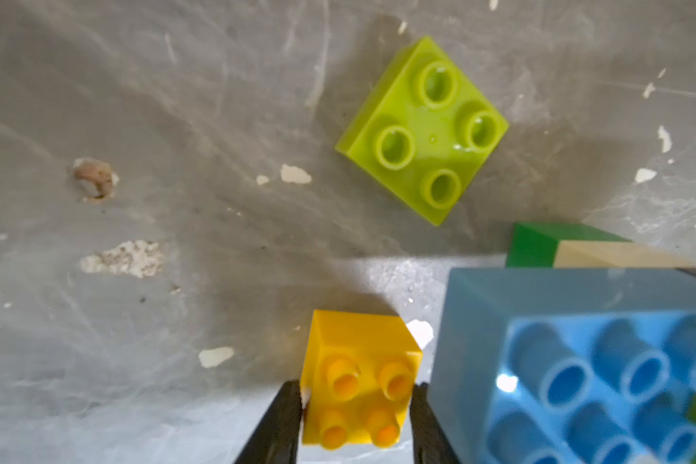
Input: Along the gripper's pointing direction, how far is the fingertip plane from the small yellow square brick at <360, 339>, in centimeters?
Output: 0.5
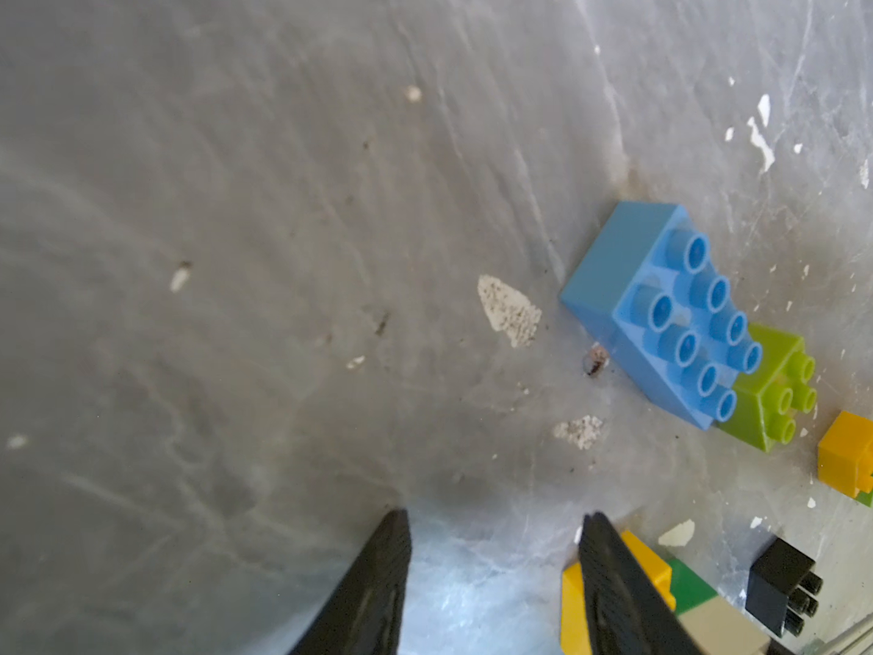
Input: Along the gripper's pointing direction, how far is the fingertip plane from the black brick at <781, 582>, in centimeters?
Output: 6.9
